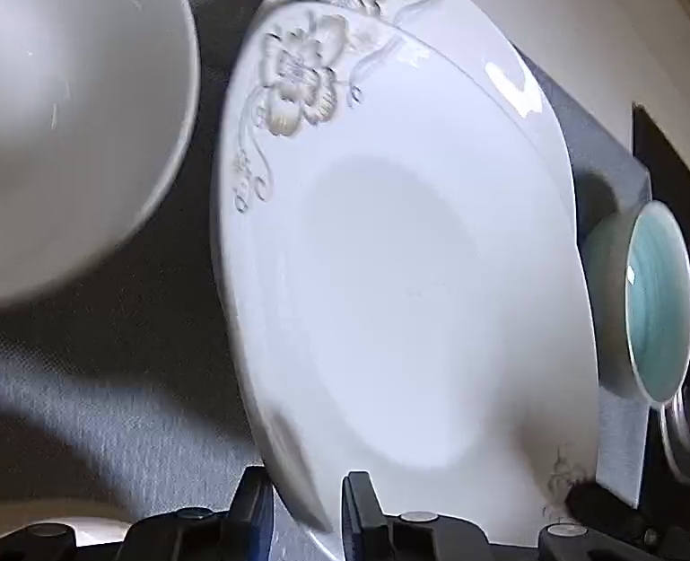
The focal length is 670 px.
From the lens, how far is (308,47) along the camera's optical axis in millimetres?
220

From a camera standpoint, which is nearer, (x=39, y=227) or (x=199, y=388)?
(x=39, y=227)

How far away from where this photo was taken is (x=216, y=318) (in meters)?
0.22

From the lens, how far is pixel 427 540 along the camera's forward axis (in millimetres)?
99

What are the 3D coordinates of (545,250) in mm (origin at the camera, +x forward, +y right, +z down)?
(310, 94, -15)

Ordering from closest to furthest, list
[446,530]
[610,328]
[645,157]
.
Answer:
[446,530], [610,328], [645,157]

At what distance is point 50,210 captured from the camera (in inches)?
6.23

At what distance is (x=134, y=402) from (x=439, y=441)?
120 mm

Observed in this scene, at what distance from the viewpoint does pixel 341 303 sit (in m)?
0.23

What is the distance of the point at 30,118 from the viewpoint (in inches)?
6.88

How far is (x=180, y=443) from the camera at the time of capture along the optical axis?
0.20 meters

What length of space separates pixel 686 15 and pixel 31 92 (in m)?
0.50

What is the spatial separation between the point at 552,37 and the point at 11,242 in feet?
1.16

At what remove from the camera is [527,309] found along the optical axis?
30.2 centimetres

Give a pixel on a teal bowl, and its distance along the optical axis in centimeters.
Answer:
(656,302), 42.0 centimeters

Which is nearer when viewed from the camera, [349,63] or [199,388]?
[199,388]

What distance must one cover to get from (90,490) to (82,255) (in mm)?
80

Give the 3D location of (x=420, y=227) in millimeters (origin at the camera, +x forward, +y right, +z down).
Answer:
(267, 30, -21)
